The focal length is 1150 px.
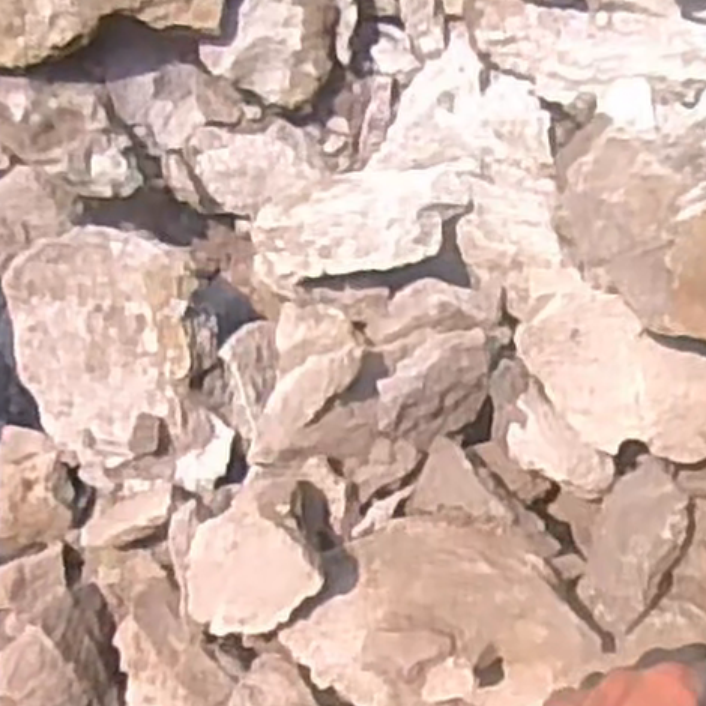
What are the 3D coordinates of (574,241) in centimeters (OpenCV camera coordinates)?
(13.3, -6.7, 68.3)

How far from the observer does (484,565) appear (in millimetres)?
664

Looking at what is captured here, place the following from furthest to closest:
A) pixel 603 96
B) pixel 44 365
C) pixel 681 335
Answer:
pixel 44 365 → pixel 603 96 → pixel 681 335

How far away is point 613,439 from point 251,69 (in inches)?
13.80

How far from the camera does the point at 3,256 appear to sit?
807mm

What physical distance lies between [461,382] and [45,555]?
1.110 ft

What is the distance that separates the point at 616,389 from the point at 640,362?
0.021 m

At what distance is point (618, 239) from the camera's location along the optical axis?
25.82 inches

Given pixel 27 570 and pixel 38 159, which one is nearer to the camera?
pixel 38 159

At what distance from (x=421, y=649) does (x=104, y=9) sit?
0.445 m

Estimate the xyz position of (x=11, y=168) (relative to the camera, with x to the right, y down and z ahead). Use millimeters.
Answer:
(-237, -128, 799)

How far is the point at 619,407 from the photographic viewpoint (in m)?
0.658

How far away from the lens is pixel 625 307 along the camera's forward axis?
0.653 metres

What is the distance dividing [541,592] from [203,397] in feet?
0.846

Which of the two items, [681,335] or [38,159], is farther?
[38,159]

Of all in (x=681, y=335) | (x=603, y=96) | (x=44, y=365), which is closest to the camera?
(x=681, y=335)

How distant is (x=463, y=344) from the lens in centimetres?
66.8

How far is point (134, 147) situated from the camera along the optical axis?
0.793 m

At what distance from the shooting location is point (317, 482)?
703mm

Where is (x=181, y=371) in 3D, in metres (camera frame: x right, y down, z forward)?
(-0.113, 0.012, 0.759)

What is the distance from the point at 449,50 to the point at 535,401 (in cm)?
25.0

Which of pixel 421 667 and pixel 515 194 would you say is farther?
pixel 515 194

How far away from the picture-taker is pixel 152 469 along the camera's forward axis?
787mm
